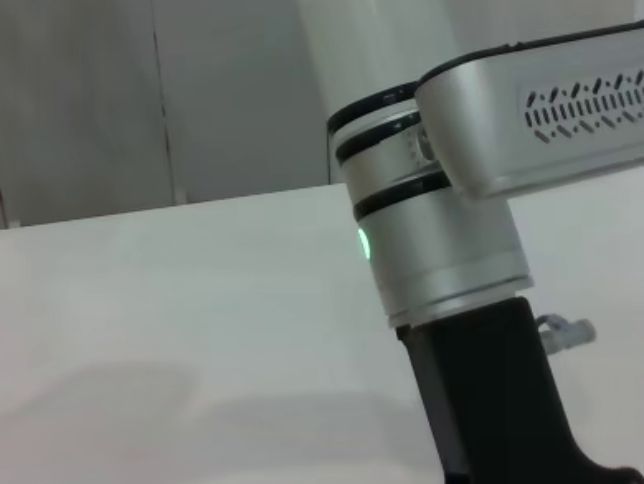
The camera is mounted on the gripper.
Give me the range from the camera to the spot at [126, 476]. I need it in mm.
501 millimetres
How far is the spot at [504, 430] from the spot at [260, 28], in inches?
65.9 inches
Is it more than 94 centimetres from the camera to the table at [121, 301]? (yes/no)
no
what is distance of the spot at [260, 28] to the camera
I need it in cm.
191.7 centimetres
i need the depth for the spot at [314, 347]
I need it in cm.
60.0 centimetres
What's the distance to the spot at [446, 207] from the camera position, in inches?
13.0 inches
